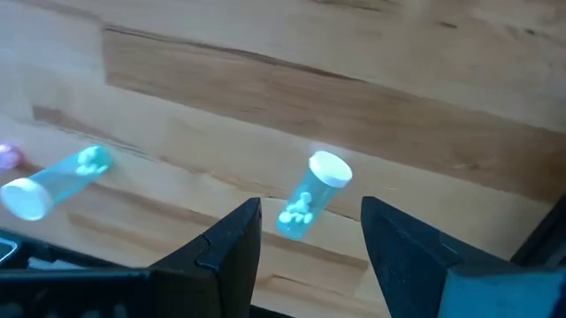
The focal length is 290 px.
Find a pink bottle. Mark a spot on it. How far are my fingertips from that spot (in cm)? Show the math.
Where the fingertips would meet: pixel (316, 208), depth: about 10.9 cm
Pink bottle: pixel (11, 155), depth: about 23.2 cm
Forward = object depth - fingertip depth = 23.2 - 10.9 = 12.3 cm
Right of the fingertips: about -23.7 cm
Down from the fingertips: about -2.2 cm
Total distance = sqrt(forward^2 + right^2 + down^2) = sqrt(12.3^2 + (-23.7)^2 + (-2.2)^2) = 26.8 cm
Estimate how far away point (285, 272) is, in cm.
24.7
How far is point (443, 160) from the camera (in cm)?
18.0
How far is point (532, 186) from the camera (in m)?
0.179
